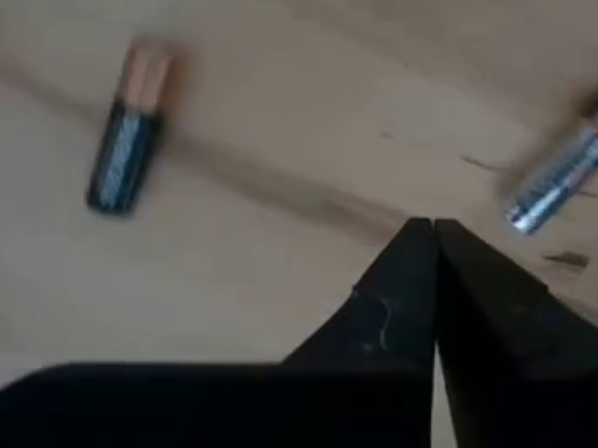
Operator: If I'm looking through this camera, how far away is the copper-coloured battery at (134, 127)?
Robot: 5.7 inches.
Operator: I need the length of the copper-coloured battery at (134, 127).
Robot: 1.9 inches.
Operator: Before I do anything, I need to know how wide the copper-coloured battery at (134, 127) is.
Robot: 0.5 inches.
